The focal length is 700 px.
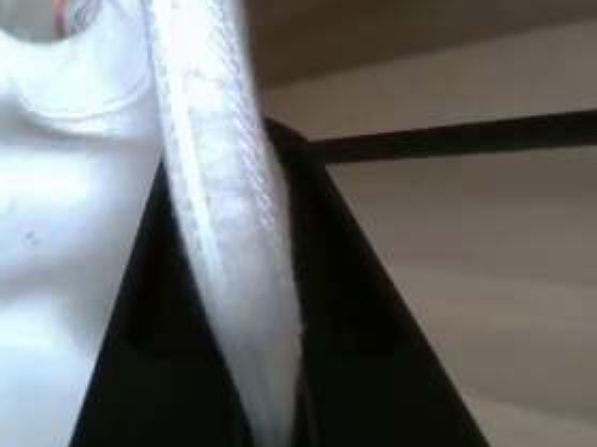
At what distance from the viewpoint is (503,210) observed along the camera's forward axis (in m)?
0.79

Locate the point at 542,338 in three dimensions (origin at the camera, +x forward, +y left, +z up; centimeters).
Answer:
(81.8, -26.4, -12.5)

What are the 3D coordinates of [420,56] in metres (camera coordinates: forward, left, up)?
(0.789, -0.135, 0.188)

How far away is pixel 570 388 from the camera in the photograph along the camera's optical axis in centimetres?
81.8

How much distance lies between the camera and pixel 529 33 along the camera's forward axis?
2.266ft

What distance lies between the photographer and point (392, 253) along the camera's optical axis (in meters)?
0.93

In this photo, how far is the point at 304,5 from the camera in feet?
2.91

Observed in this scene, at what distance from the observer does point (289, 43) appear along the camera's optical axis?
929 millimetres

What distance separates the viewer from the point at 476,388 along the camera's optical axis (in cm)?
92.8

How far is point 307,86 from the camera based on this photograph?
3.079 feet

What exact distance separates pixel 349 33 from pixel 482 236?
287 millimetres

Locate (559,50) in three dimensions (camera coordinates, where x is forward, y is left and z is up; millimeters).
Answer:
(676, -241, 163)

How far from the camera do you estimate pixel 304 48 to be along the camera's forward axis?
914mm
